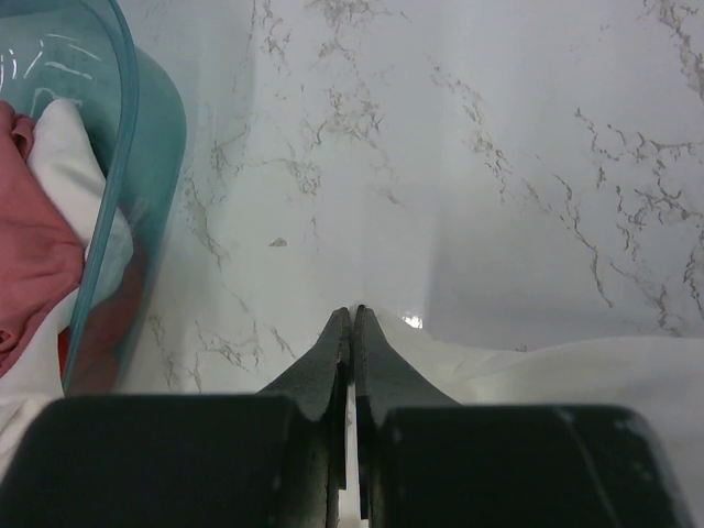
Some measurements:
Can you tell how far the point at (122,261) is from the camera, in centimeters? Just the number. 27.2
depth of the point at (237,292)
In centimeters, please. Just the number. 27.8
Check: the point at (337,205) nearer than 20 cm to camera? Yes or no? No
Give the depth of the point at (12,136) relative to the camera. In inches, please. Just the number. 11.3
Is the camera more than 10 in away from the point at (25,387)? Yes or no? No
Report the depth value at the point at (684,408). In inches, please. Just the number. 7.8
